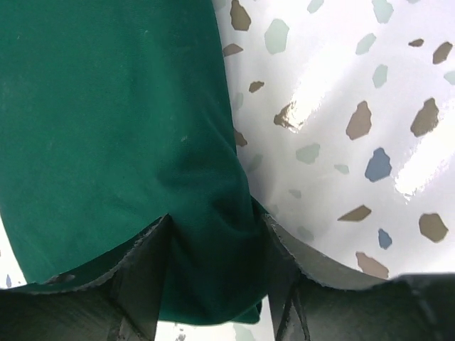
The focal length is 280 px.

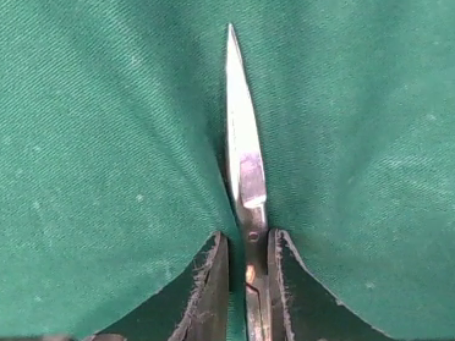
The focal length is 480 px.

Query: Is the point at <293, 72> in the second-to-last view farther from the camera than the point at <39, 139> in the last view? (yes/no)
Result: yes
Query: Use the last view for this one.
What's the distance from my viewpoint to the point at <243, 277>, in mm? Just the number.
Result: 151
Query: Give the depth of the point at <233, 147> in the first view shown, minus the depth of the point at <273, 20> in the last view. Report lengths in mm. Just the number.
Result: 50
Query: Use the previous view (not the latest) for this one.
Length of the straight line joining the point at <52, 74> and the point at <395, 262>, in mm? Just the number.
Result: 245
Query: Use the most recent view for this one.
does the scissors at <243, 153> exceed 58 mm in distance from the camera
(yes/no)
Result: yes
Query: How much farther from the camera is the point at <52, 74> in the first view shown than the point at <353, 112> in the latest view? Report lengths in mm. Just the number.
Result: 54
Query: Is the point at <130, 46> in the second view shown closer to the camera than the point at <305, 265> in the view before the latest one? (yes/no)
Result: no
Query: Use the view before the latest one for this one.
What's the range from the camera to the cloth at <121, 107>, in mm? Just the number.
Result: 169
